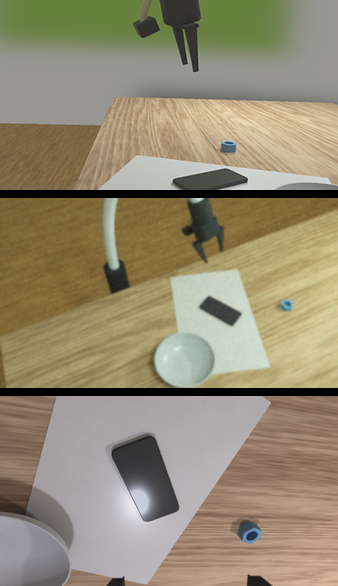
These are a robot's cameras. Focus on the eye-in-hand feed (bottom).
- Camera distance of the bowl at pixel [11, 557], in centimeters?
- 33.4 centimeters or so.
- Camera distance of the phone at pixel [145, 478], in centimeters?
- 30.3 centimeters or so.
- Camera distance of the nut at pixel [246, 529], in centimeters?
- 38.8 centimeters or so.
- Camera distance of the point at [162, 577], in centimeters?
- 43.9 centimeters or so.
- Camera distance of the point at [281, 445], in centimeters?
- 33.0 centimeters or so.
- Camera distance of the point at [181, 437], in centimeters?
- 29.1 centimeters or so.
